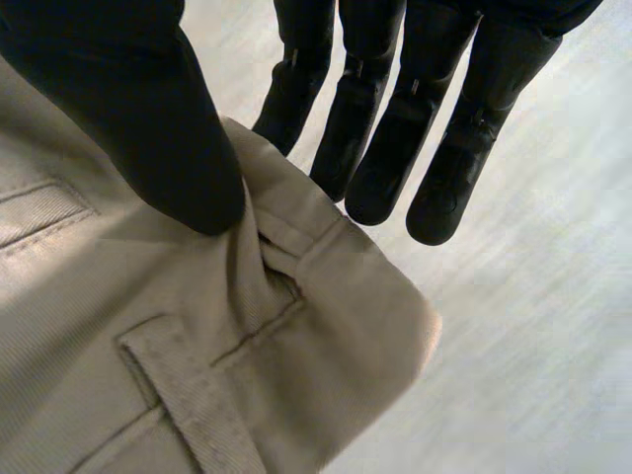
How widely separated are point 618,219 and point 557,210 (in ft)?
0.263

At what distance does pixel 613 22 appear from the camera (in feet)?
2.275

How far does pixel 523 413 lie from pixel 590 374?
94 mm

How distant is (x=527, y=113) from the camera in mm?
610

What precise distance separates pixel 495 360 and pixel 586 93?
47.3cm

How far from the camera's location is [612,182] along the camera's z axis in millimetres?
553

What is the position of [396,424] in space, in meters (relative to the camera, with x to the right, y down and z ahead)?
(0.093, 0.212, 0.431)

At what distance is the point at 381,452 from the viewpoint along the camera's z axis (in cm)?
42.0

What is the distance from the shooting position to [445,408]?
0.436 metres

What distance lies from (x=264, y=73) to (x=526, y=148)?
1.440ft

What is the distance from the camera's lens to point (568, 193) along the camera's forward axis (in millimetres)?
547

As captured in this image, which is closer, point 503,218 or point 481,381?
point 481,381

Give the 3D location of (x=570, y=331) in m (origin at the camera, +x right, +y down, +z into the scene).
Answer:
(0.312, 0.118, 0.466)

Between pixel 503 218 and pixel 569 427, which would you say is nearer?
pixel 569 427

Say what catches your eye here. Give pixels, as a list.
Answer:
- pocket welt (39, 211)
- trousers (149, 346)

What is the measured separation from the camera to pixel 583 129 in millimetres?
594

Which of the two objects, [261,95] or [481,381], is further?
[261,95]

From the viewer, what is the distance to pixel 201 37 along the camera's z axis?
71.3 centimetres
